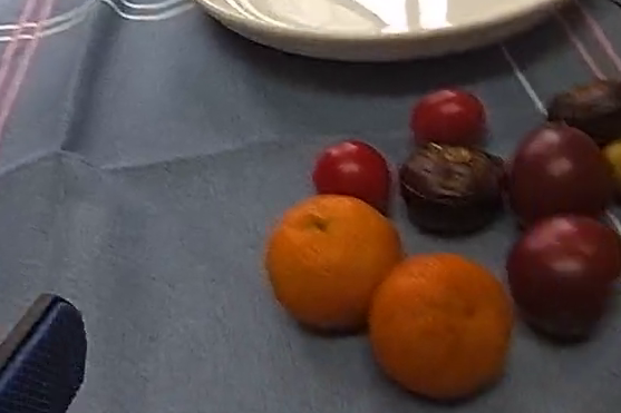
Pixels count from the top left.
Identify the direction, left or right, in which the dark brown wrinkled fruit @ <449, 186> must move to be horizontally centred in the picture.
Left.

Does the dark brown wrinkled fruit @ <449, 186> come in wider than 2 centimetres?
Yes.

